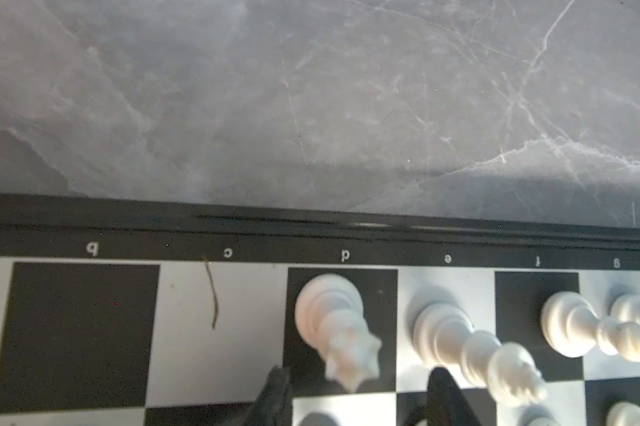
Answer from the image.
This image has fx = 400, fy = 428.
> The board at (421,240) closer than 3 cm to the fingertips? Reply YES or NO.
NO.
